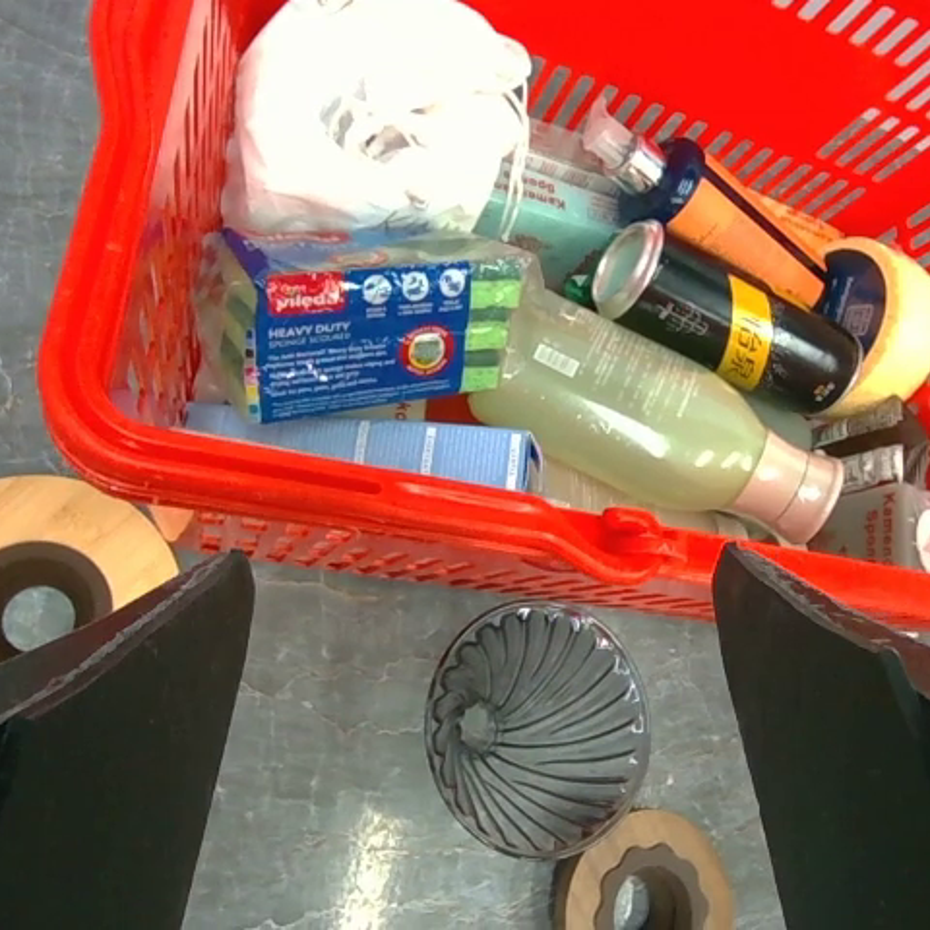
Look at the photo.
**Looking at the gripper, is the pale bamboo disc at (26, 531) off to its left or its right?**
I'd say left.

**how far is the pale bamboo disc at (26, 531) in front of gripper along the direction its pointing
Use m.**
Estimated 0.125 m.

